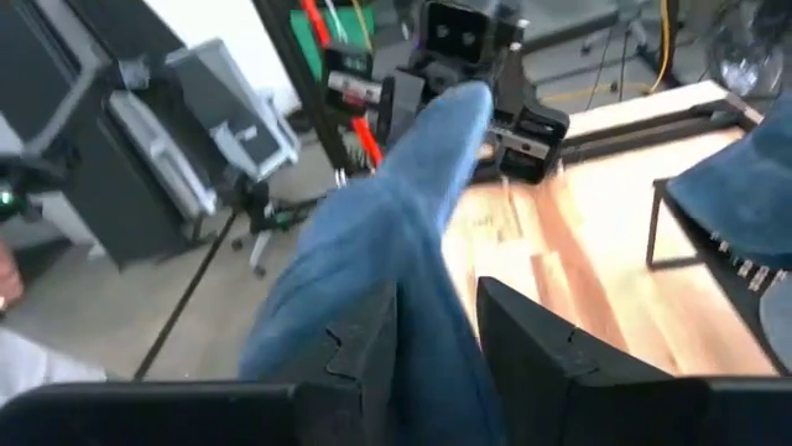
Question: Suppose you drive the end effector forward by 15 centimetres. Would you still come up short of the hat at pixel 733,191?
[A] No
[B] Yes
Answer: B

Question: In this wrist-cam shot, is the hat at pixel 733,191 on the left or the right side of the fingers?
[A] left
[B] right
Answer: B

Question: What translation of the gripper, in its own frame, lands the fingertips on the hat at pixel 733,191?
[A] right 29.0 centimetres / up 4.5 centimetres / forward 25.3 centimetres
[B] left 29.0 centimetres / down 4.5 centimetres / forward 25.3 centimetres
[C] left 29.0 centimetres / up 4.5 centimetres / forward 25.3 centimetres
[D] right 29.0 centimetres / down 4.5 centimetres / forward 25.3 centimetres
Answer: D

